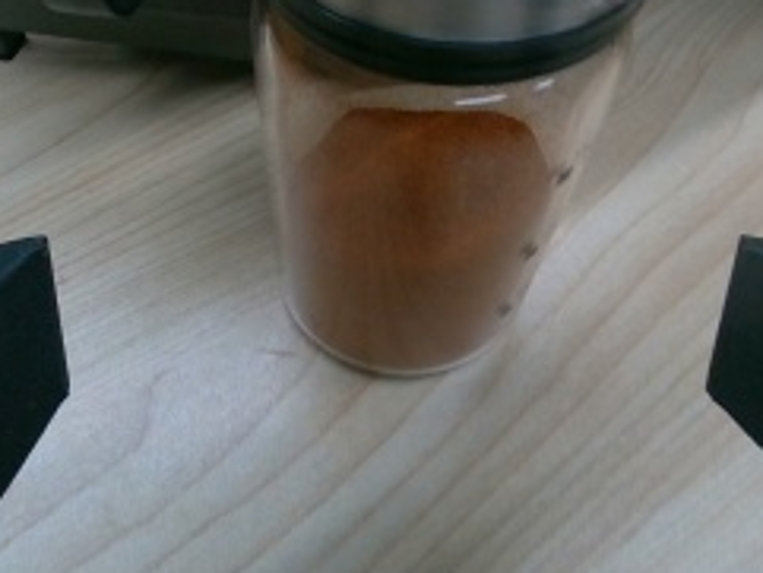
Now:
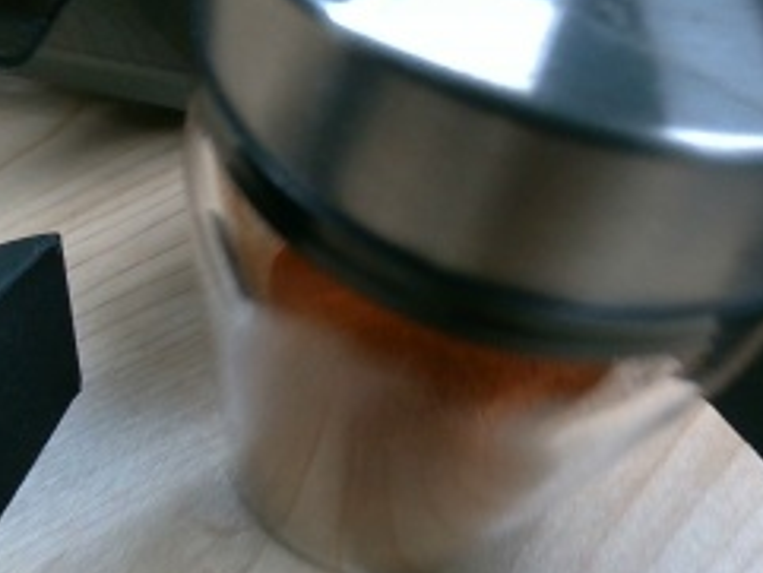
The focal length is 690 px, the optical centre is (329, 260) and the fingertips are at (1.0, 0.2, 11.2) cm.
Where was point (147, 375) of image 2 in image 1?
[221, 251]
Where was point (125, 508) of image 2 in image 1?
[208, 339]
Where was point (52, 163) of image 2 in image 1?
[141, 108]
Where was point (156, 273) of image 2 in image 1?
[225, 182]
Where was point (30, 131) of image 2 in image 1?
[122, 87]
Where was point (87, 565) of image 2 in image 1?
[181, 379]
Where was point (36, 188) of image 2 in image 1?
[131, 126]
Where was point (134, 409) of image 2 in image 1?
[212, 274]
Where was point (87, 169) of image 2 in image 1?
[167, 112]
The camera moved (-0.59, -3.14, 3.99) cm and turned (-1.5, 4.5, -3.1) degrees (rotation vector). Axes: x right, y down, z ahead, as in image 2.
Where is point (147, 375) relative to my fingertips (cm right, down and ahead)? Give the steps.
Same point in image 1: (221, 251)
Lens distortion: small
With the camera's turn undone = (221, 251) rotated by (1.5, -4.5, 3.1) degrees = (166, 225)
Disparity in y = 225 - 375 = -150 px
Pixels from centre = 225 - 260 = -35 px
Depth = (focal length * move down - pixels from centre * move ahead) / disparity = (690 * (-3.14) - (-35) * 3.99) / (-150) = (-2166.6 - (-139.65)) / (-150) = -2026.95 / (-150) = 13.5 cm
Right of the camera = (x - centre x) * depth / focal length = (147 - 329) * 13.5 / 690 = -3.6 cm
Down from the camera = (y - centre y) * depth / focal length = (375 - 260) * 13.5 / 690 = 2.2 cm
From the fingertips = (right, down, depth) - fingertips = (-3.6, 2.2, 13.5) - (1.0, 0.2, 11.2) = (-4.6, 2.0, 2.3) cm
Between the fingers? no
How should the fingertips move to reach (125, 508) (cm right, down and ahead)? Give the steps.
Same point in image 1: (208, 339)
Lens distortion: small
With the camera's turn undone = (208, 339) rotated by (1.5, -4.5, 3.1) degrees = (148, 314)
Disparity in y = 314 - 508 = -194 px
Pixels from centre = 314 - 260 = 54 px
Depth = (focal length * move down - pixels from centre * move ahead) / disparity = (690 * (-3.14) - 54 * 3.99) / (-194) = (-2166.6 - 215.46) / (-194) = -2382.06 / (-194) = 12.3 cm
Right of the camera = (x - centre x) * depth / focal length = (125 - 329) * 12.3 / 690 = -3.6 cm
Down from the camera = (y - centre y) * depth / focal length = (508 - 260) * 12.3 / 690 = 4.4 cm
From the fingertips = (right, down, depth) - fingertips = (-3.6, 4.4, 12.3) - (1.0, 0.2, 11.2) = (-4.6, 4.2, 1.1) cm
Between the fingers? no
